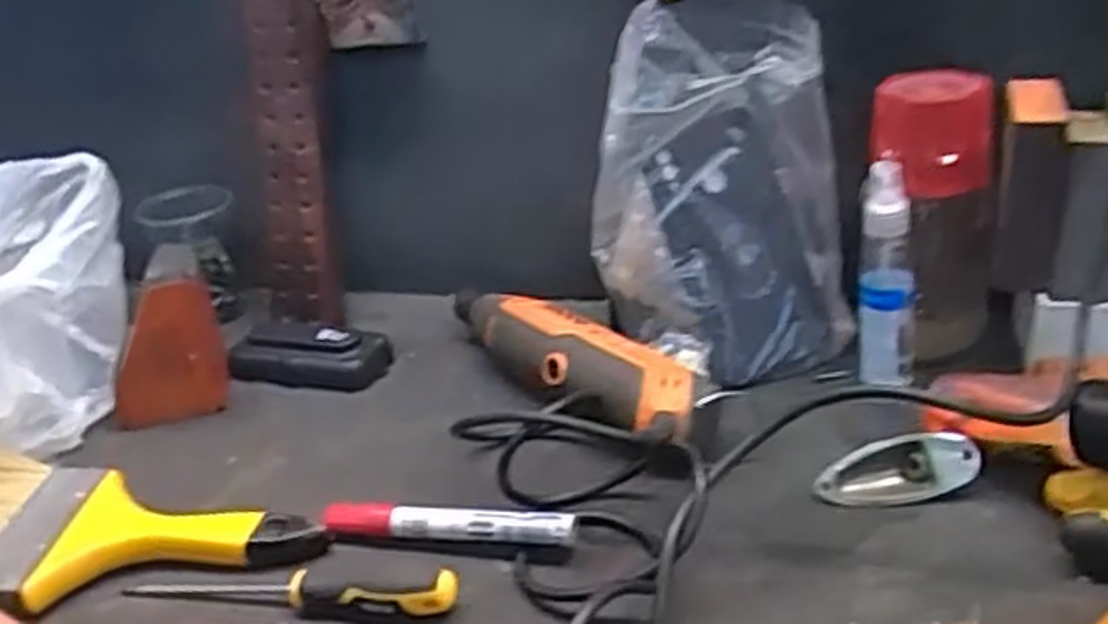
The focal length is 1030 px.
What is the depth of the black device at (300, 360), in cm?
69.9
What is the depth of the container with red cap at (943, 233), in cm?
61.2
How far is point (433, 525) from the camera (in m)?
0.520
